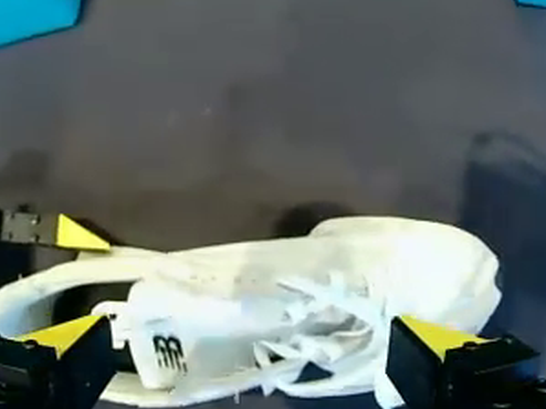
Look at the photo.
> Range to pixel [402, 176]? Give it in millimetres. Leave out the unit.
260
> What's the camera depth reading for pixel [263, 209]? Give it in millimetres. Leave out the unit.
259
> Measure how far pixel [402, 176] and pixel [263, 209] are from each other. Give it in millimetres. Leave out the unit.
100
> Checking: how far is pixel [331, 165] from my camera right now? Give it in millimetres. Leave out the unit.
261
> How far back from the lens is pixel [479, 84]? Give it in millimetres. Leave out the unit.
267
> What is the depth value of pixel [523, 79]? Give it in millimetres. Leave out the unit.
268
